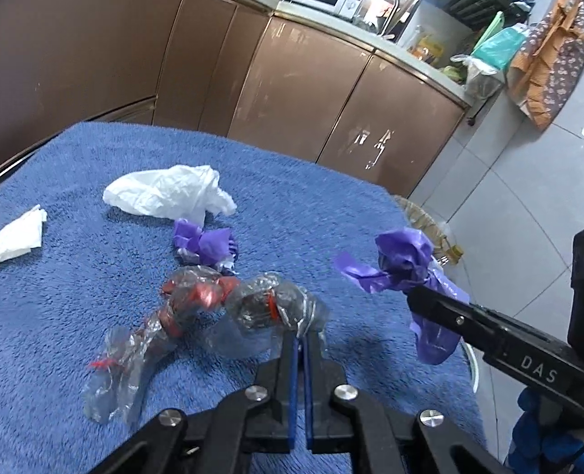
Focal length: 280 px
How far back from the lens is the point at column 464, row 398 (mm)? roughly 213 mm
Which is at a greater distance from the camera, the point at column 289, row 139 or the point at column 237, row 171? the point at column 289, row 139
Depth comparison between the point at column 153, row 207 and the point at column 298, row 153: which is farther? the point at column 298, row 153
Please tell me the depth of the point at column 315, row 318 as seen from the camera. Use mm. roughly 128 mm
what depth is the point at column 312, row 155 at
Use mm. roughly 1220 mm
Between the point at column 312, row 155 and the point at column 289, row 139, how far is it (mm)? roughly 128 mm
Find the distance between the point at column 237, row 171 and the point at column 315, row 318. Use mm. roughly 272 mm
